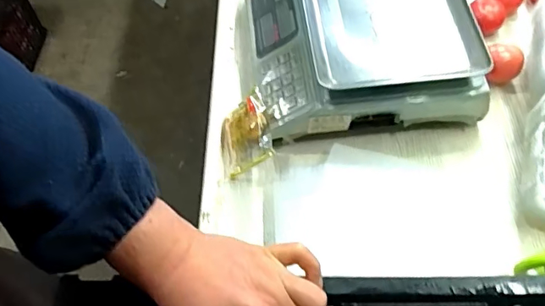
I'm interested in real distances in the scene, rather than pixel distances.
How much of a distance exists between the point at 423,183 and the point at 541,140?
0.162m

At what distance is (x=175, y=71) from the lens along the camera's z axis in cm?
186.1

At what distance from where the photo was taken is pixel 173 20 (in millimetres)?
1894

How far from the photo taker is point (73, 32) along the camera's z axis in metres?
1.878

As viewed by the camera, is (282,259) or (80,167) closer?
(80,167)

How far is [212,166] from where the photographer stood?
76.0 cm

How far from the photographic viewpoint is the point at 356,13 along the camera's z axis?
0.740 meters

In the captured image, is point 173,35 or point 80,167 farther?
point 173,35

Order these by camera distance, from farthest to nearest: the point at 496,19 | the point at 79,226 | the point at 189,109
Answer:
the point at 189,109
the point at 496,19
the point at 79,226

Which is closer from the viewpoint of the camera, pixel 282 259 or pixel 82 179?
pixel 82 179

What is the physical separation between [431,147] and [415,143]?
2.4cm

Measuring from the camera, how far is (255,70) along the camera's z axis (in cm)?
81.3

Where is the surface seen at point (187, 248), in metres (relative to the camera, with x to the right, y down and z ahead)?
(-0.062, 0.070, 0.366)

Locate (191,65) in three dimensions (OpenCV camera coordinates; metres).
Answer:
(-0.299, -0.324, 1.845)

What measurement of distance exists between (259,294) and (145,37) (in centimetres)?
170.7

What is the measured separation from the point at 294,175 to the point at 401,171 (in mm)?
155

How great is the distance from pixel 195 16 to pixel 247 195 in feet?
4.218

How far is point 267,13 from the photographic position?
0.833 m

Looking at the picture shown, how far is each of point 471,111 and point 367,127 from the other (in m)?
0.151

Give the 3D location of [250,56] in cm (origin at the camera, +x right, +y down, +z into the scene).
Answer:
(-3.6, -16.1, 82.9)

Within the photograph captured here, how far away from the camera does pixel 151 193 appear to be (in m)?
0.372

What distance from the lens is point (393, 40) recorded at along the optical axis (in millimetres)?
713

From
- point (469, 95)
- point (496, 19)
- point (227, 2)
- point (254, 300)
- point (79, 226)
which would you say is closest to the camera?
point (79, 226)
